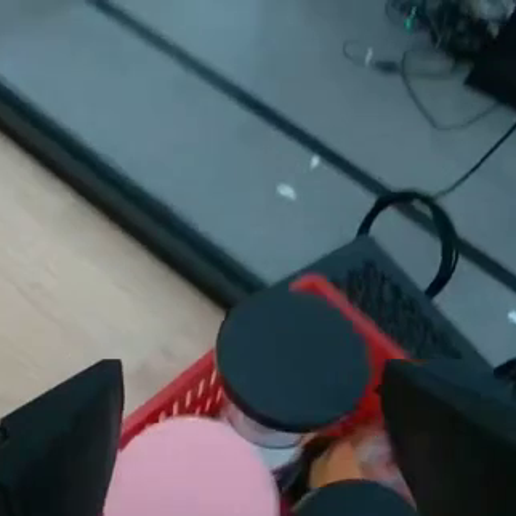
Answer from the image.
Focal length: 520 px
To get to the black-topped roll at (295, 362), what vertical direction in the photo does the pink roll at (186, 495) need to move in?
=> up
When the black-topped roll at (295, 362) is moved to the pink roll at (186, 495), does it go right or left in the photo?
=> left
